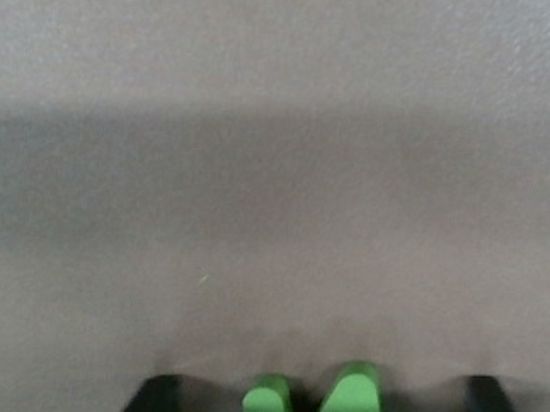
Seen from the camera, the spot at <198, 395> lies at a depth of 0.160m.
The distance separating the spot at <521, 41> and the spot at <155, 186> is roughly 0.087m.
The z-distance from the camera to the spot at <155, 186> is 0.152m.
The camera sees the spot at <348, 351> at a depth of 0.152m.
The spot at <280, 62> and the spot at <137, 94> are 0.033m apart.
Measured from the camera, the spot at <280, 62> is 0.143m away.
